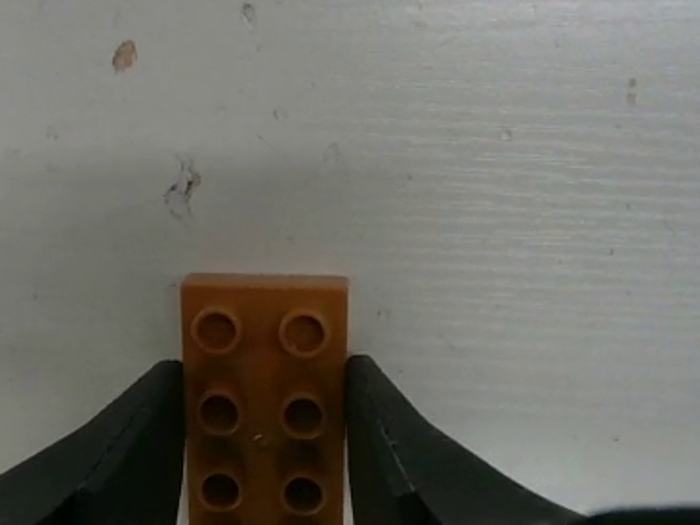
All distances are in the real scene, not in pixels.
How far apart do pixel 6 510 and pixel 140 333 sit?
0.078 metres

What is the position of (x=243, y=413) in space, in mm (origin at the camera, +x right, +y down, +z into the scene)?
(-20, 28, 138)

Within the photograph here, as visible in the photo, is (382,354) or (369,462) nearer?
(369,462)

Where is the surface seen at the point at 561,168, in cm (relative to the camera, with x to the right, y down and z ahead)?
(3.9, -1.7, 14.2)

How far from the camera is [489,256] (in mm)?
146

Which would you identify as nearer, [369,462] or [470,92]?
[369,462]

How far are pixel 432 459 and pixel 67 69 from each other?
0.325 feet

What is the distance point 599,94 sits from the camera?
139 mm

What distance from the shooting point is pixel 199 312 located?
13.5cm

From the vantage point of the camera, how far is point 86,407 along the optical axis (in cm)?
15.4

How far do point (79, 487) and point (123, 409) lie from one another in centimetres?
3.0

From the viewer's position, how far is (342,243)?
0.146 m

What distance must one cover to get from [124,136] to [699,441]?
0.418ft

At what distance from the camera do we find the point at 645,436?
0.503 ft

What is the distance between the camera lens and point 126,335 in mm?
150

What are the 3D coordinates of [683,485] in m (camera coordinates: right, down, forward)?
(0.067, 0.045, 0.155)

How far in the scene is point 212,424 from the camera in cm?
14.0

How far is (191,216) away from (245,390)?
35 millimetres

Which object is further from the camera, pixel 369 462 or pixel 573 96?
pixel 573 96

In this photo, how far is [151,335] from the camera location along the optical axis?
5.91 inches

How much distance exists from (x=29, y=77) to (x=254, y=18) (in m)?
0.044
